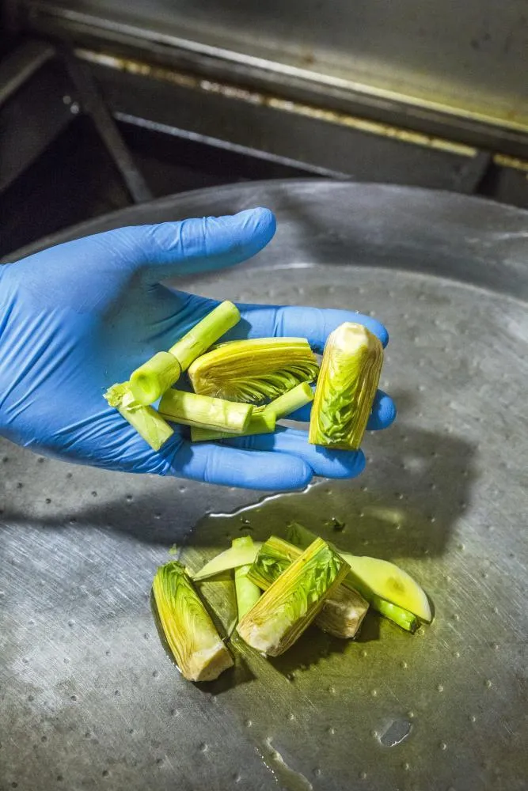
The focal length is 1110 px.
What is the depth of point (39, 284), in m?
0.492
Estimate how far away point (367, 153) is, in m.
0.652
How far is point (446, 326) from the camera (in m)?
0.583
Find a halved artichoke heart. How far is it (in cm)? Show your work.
Position in the image: (254, 369)
Endpoints: (189, 377), (316, 360)
Size in the image = √((316 − 189)² + (377 − 360)²) = 128 px
True size ≈ 5.8 cm
Depth = focal length × true size / size in the image = 1110 × 5.8 / 128 = 50.3 cm
